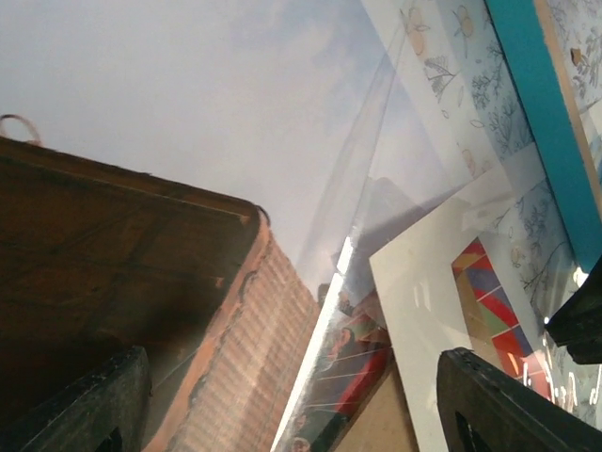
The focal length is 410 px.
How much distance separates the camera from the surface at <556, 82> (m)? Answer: approximately 0.221 m
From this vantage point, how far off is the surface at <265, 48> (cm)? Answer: approximately 12.3 cm
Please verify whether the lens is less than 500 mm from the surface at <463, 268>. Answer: yes
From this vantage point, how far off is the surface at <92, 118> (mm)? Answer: approximately 92 mm
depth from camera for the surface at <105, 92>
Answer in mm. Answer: approximately 93 mm
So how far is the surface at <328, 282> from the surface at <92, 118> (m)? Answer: approximately 0.086 m
